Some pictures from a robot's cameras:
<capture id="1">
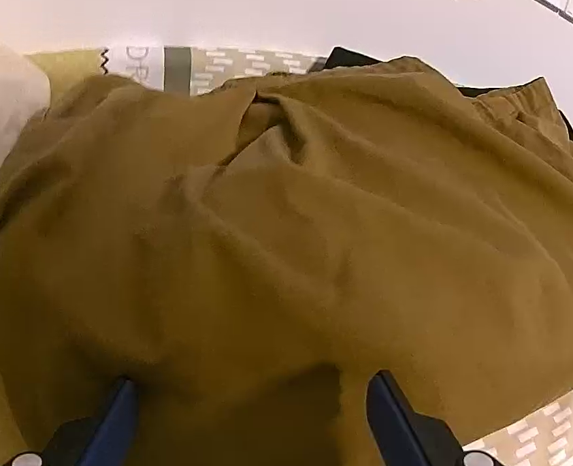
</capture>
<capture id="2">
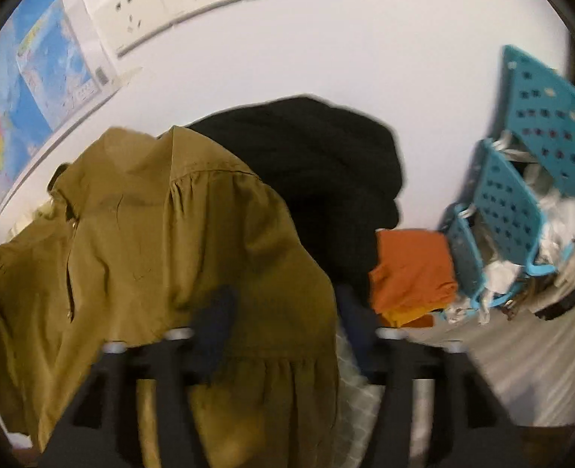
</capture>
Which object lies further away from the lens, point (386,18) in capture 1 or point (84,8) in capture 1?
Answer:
Point (386,18) in capture 1.
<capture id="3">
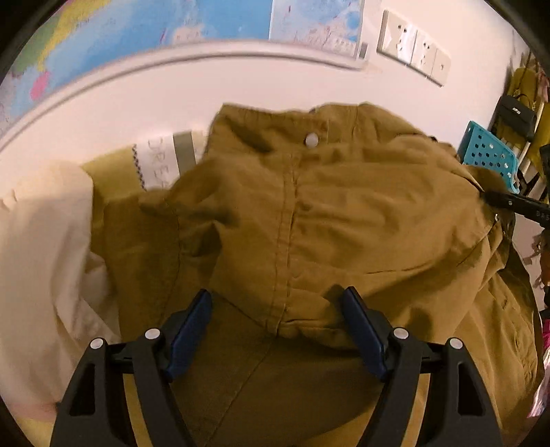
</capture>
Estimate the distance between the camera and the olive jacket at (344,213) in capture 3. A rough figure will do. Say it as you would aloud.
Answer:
One hundred thirty-eight millimetres.
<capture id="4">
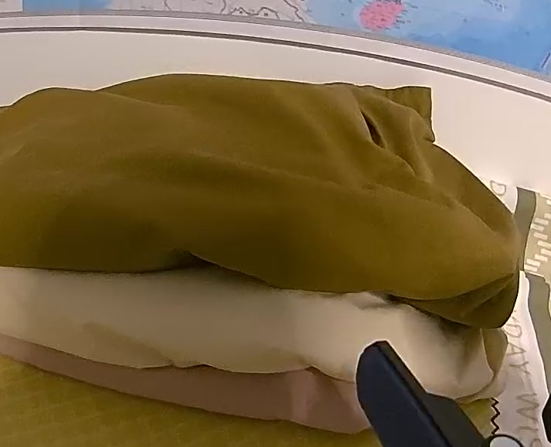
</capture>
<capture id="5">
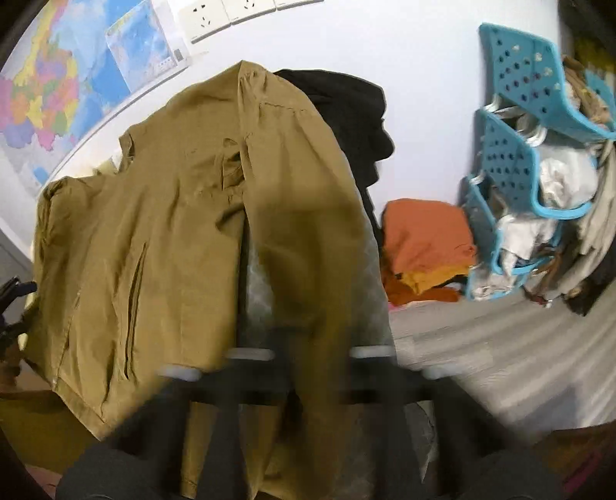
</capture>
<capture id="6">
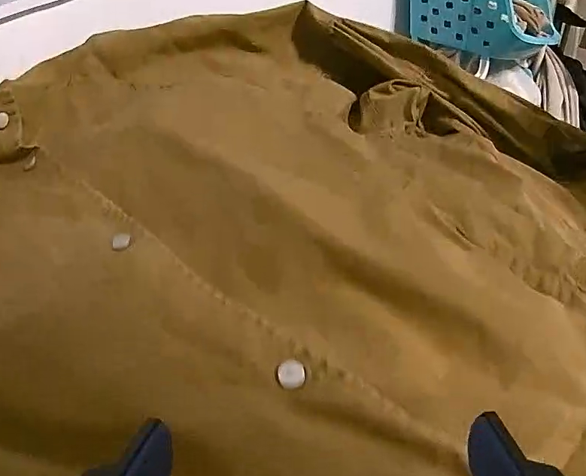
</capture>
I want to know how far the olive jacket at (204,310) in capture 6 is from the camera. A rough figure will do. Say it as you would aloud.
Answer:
Two hundred fifteen millimetres.
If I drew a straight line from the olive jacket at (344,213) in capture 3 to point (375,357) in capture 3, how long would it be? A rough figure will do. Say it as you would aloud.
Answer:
Ninety-five millimetres.
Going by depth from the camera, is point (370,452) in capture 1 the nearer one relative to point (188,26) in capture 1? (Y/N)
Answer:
Y.
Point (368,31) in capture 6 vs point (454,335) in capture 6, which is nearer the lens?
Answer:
Point (454,335) in capture 6.
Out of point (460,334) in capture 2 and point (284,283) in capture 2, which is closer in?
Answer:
Point (284,283) in capture 2.
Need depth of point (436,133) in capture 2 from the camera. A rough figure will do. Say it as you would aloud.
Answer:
Three hundred five millimetres.
